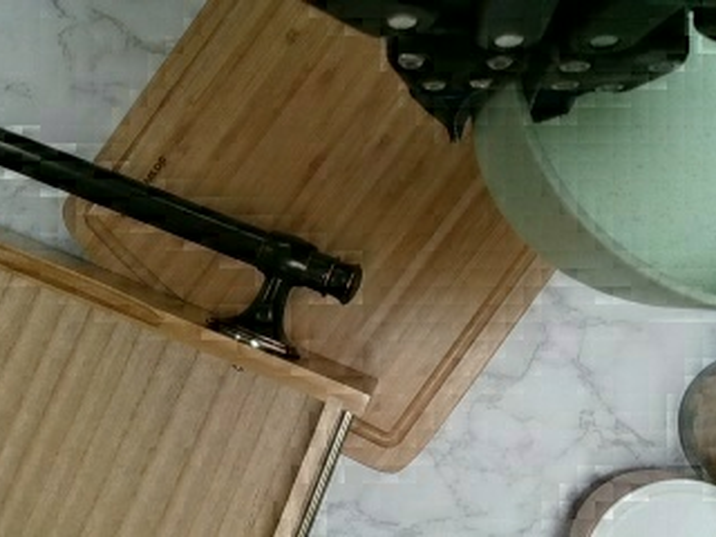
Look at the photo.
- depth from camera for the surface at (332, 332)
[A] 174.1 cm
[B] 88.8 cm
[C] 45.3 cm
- C
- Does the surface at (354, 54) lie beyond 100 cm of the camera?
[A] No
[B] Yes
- A
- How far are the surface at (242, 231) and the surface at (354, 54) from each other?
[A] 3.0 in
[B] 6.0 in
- B
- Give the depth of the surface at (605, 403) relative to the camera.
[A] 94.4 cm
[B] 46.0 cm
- B
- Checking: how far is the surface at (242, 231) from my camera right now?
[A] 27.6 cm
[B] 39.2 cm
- B
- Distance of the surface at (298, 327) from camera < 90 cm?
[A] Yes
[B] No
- A
